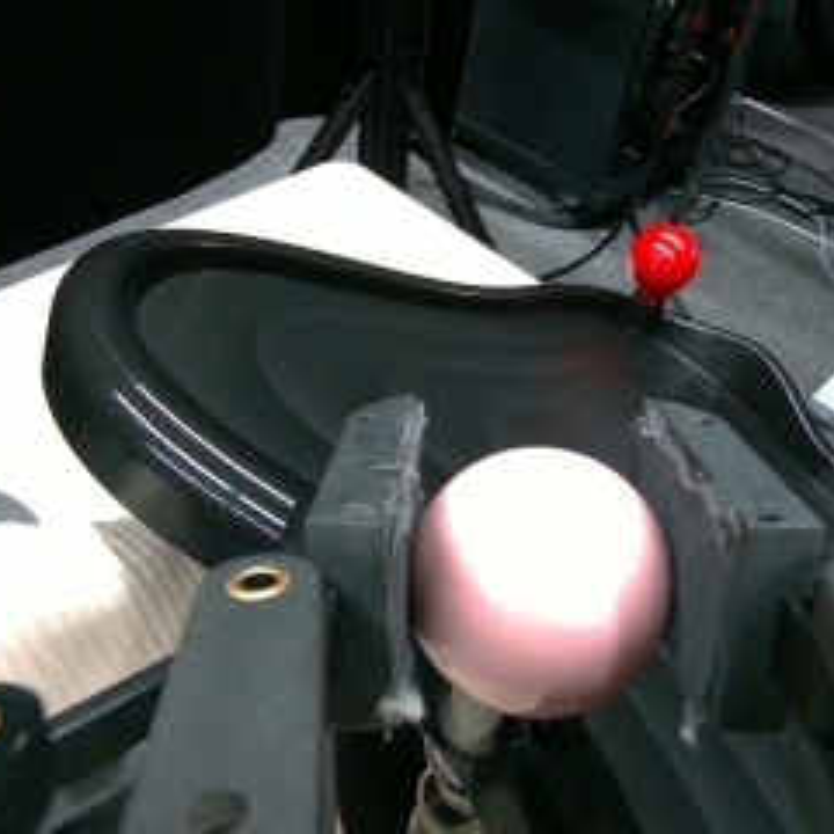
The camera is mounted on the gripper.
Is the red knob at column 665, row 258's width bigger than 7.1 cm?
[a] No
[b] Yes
a
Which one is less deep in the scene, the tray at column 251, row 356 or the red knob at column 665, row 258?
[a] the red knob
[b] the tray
b
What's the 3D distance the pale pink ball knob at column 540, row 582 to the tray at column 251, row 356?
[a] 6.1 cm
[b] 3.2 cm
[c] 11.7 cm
c
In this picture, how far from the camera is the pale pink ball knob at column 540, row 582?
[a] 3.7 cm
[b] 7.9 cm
b
